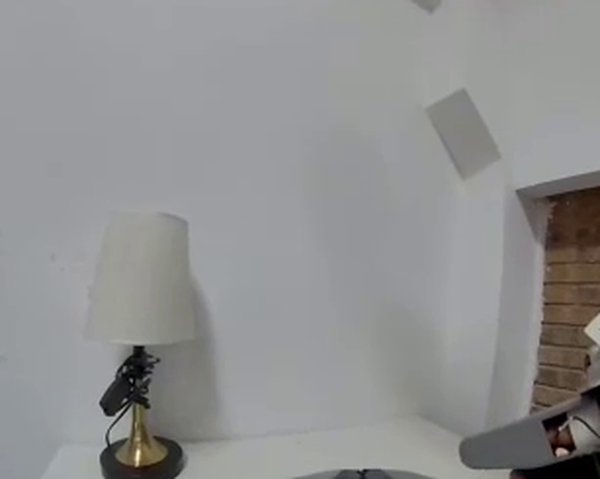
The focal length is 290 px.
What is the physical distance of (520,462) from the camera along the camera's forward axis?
112 millimetres

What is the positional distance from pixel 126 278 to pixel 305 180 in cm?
42.5

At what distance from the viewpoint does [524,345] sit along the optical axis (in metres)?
0.66

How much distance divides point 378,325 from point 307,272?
0.22 meters

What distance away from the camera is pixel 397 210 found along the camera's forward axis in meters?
0.76

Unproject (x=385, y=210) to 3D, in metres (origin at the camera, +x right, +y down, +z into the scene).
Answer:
(0.216, -0.080, 0.746)

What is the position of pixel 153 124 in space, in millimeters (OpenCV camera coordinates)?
(-293, -237, 592)

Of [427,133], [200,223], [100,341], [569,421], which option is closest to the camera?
[569,421]

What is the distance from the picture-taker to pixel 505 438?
12.7 cm

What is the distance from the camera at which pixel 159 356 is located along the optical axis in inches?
20.00

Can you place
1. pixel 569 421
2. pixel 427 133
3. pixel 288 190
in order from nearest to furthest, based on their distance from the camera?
pixel 569 421, pixel 288 190, pixel 427 133

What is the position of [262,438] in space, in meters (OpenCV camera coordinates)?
(-0.093, 0.400, 0.520)

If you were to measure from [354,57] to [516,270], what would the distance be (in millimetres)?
756

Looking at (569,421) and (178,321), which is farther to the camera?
(178,321)

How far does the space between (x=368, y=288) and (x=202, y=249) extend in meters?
0.38

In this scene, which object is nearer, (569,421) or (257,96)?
(569,421)

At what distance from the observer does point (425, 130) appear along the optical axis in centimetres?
85.9

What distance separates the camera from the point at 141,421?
0.39 m

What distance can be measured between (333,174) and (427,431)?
2.195 ft

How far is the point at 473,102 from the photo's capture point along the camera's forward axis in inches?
28.72

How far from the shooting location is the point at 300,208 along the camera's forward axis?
664mm

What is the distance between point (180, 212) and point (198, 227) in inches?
1.76
